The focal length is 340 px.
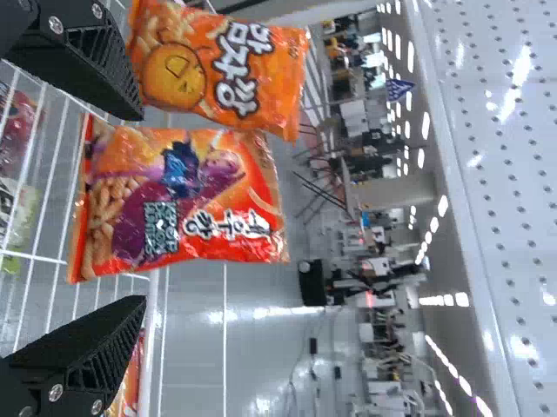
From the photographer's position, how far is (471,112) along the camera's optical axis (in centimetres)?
35.4

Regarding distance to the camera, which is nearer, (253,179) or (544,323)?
(544,323)

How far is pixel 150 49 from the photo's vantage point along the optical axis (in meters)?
0.396

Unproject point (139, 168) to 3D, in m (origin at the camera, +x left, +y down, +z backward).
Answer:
(0.142, -0.038, -0.342)

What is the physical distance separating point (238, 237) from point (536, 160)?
11.82 inches

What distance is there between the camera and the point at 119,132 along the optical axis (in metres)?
0.349

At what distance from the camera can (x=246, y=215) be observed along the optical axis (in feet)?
1.210

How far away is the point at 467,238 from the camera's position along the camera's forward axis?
0.318m

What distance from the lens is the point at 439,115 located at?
36.4cm

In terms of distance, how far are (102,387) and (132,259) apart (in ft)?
0.811

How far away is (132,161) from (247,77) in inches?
6.63

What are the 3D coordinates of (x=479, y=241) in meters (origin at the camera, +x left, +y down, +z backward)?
(-0.182, 0.033, -0.315)

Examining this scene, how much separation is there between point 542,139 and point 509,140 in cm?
2.7

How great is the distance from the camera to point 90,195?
0.333m

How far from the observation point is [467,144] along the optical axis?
13.59 inches

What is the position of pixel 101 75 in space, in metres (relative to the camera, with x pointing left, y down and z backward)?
(0.061, -0.045, -0.115)

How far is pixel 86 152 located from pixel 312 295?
3.669 m

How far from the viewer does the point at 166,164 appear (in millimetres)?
353

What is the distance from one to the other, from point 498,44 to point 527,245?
8.72 inches
